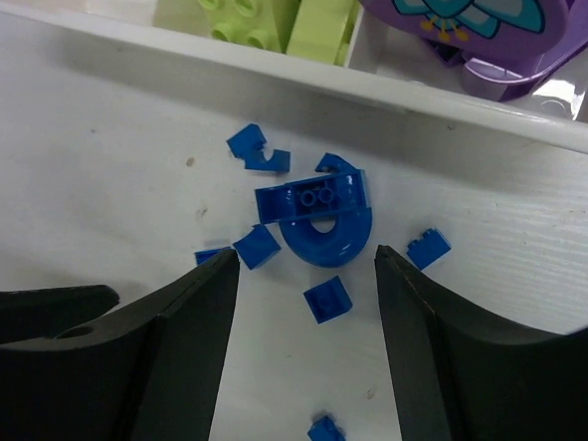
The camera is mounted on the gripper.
how much left or right till im lined up with the tiny blue cube located at (x=328, y=299)
I need it in m.
right by 0.01m
Is the green brick located at (x=249, y=0) beyond where the jaws end up after a 0.02m advance along their pointing direction?
a) Yes
b) No
a)
Project the fingertip-to-white three-compartment tray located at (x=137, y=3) vector onto the approach axis: how long is it?
a) 0.23m
b) 0.13m
c) 0.39m
d) 0.08m
b)
The tiny blue cube located at (x=328, y=299) is how far from the camera?
a) 0.17m
b) 0.09m
a)
